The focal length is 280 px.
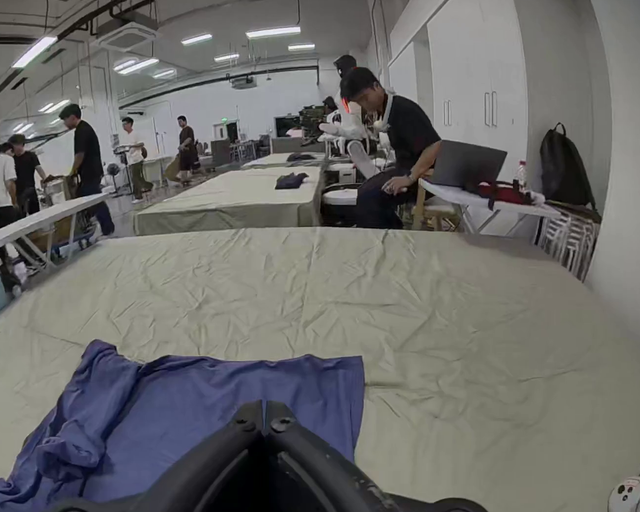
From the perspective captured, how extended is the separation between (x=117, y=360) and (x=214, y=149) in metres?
7.74

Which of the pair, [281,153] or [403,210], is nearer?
[403,210]

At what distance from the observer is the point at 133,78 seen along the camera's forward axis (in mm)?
5816

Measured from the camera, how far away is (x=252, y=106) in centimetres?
679.6

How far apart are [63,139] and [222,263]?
372.29 inches

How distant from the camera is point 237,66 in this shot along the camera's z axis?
250.00 inches

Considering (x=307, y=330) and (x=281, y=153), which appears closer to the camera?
(x=307, y=330)

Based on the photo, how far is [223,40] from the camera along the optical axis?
229.40 inches

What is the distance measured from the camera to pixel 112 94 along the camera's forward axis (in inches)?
227.45

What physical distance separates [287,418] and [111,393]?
0.43m

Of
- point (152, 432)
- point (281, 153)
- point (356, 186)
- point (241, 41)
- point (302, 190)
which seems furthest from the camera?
point (241, 41)

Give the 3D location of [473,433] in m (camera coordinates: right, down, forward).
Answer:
(0.234, 0.240, 0.310)

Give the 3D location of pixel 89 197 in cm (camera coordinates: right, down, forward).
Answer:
(-104.3, -30.6, 96.6)

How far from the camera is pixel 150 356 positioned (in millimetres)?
428

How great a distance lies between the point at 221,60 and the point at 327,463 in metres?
8.58

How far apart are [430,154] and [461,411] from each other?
1309 mm

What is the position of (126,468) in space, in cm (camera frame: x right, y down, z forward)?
(-24.1, 27.6, 22.6)

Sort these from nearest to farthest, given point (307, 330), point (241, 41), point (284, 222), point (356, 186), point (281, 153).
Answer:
point (307, 330) → point (284, 222) → point (356, 186) → point (281, 153) → point (241, 41)

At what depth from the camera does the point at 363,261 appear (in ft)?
2.60

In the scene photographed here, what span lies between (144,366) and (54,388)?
21.1 cm

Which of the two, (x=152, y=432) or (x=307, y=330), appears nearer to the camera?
(x=152, y=432)

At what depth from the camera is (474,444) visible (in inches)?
11.53

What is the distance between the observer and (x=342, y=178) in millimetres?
4462
